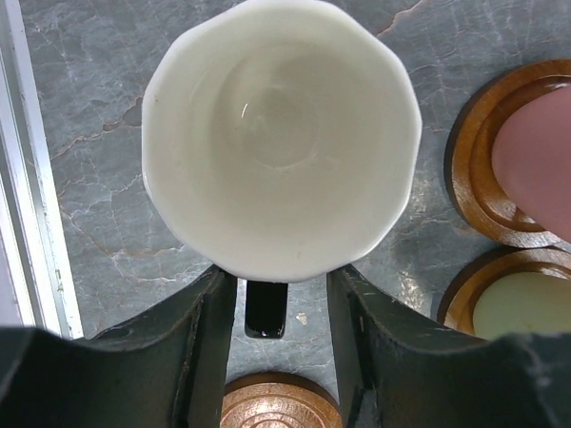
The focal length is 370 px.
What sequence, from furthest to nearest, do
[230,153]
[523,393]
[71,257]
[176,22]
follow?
1. [71,257]
2. [176,22]
3. [230,153]
4. [523,393]

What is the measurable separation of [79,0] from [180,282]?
17.0 centimetres

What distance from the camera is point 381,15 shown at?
201 millimetres

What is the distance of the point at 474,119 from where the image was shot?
0.681 ft

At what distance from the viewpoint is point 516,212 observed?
0.224m

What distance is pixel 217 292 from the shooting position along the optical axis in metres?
0.105

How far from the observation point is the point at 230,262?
0.113 metres

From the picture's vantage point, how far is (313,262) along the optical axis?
11.3cm

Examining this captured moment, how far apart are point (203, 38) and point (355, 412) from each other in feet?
0.331

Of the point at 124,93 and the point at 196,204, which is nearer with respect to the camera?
the point at 196,204

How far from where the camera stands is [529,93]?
0.668ft

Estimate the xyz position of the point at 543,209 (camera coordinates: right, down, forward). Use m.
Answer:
(0.117, -0.002, 0.167)

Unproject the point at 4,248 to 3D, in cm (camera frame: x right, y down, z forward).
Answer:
(-18.7, 2.3, 24.6)

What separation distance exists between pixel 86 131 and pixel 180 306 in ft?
0.557

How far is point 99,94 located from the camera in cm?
20.9

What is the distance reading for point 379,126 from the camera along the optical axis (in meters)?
0.113

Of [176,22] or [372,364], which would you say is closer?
[372,364]

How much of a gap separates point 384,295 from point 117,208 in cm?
18.6

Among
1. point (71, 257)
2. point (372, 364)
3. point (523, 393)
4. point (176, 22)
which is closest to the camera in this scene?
point (523, 393)

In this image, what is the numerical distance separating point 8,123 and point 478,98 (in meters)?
0.281

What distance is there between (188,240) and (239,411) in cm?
19.8

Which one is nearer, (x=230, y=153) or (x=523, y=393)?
(x=523, y=393)

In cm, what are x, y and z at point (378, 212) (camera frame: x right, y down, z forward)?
(2.7, 0.0, 11.0)
